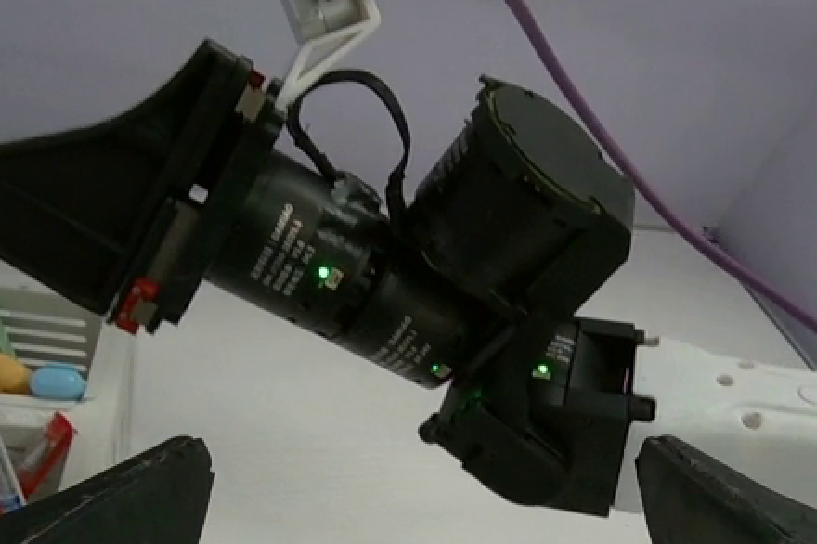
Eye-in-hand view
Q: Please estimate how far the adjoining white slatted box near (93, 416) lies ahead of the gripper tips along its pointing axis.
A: The adjoining white slatted box near (93, 416): 12.5 centimetres.
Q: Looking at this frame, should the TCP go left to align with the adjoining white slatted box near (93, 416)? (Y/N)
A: Y.
